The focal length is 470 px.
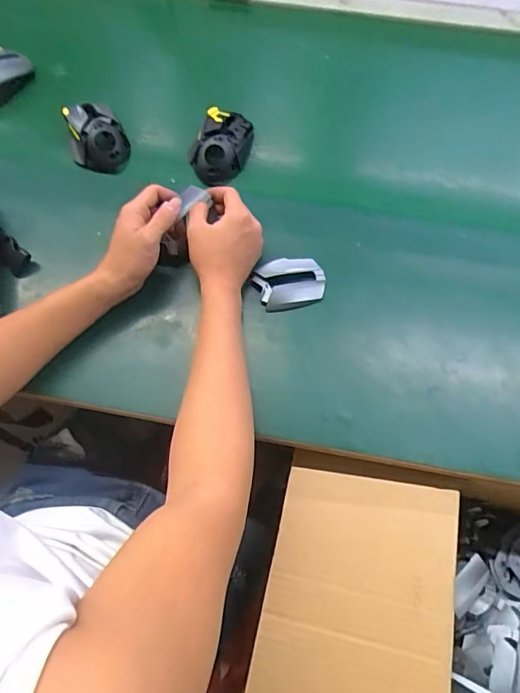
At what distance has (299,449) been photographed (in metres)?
0.49

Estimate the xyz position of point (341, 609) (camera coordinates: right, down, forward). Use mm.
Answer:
(78, 251, 447)

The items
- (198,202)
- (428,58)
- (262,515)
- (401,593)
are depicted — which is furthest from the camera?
(428,58)

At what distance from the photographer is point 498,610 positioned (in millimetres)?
539

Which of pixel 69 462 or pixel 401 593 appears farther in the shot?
pixel 69 462

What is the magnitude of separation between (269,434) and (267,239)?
0.732 feet

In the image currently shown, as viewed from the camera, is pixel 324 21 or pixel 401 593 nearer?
pixel 401 593

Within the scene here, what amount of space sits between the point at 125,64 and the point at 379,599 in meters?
0.90

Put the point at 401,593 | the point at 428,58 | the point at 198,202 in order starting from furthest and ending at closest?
the point at 428,58, the point at 198,202, the point at 401,593

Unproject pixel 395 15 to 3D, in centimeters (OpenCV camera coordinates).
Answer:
(22.0, -53.8, 76.1)

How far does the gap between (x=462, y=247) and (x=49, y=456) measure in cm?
57.4

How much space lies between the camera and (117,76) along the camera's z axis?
33.05 inches

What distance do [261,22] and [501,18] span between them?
365mm

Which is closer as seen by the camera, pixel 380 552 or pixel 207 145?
pixel 380 552

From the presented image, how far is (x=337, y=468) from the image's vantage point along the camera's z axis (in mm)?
499

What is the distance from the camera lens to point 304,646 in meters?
0.44

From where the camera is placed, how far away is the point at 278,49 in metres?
0.74

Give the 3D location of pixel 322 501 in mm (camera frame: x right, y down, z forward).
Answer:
(66, 163, 494)

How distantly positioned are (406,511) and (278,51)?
0.69m

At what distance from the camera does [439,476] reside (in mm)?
489

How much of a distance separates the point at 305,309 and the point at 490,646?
41.9 centimetres

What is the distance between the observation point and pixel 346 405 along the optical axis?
0.50 m

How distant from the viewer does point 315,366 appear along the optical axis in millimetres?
513
